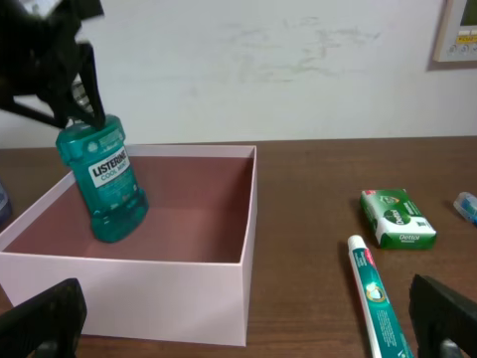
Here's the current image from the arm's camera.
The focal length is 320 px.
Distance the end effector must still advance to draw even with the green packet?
about 215 mm

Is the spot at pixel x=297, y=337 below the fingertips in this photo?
yes

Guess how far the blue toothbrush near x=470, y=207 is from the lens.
about 389 mm

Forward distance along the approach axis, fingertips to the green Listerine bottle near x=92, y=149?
about 225 mm

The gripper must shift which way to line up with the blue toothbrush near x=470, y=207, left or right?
right

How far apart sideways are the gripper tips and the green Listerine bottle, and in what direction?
144 mm to the left

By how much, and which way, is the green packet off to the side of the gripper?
173 mm to the right

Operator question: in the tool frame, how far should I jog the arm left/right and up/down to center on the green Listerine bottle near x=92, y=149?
144 mm to the left; 34 mm down

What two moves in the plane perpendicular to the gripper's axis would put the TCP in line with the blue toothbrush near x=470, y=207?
280 mm to the right; 123 mm down

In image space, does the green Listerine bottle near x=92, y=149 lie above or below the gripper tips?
above

